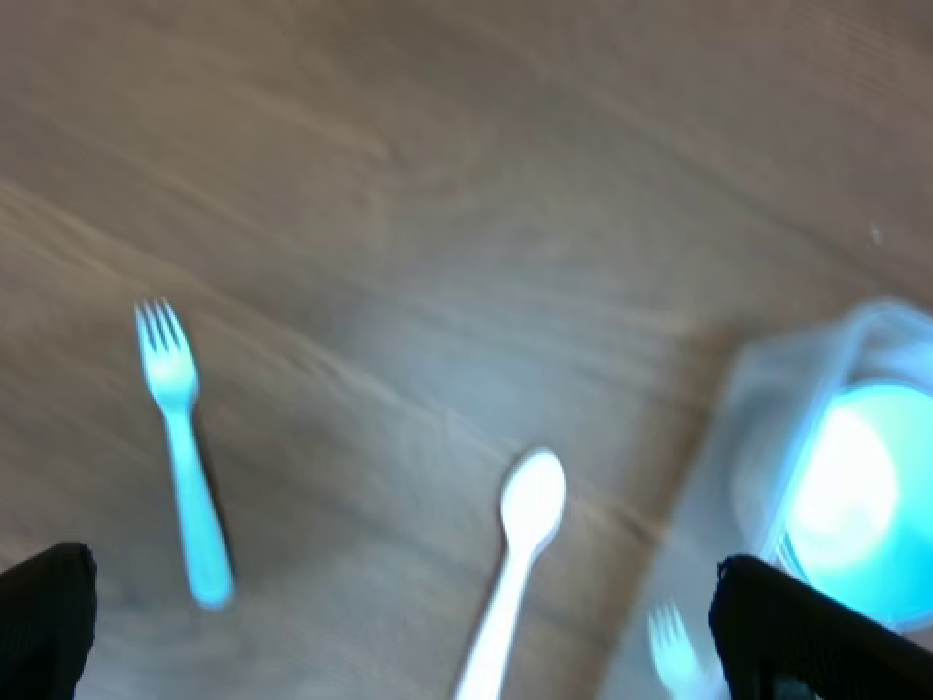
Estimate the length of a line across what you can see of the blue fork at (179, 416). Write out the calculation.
Actual size ≈ 16.5 cm
Opposite edges: (157, 302), (218, 607)
Apparent size = √((218 - 157)² + (607 - 302)²) = 311 px
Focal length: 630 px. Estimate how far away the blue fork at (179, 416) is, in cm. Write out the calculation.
Distance from the camera = focal length × actual size / apparent size = 630 × 16.5 / 311 = 33.4 cm
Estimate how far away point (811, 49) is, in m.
0.409
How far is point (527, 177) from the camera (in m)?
0.377
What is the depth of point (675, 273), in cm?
38.5
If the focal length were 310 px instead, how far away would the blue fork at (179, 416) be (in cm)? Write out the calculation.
Distance from the camera = focal length × actual size / apparent size = 310 × 16.5 / 311 = 16.4 cm
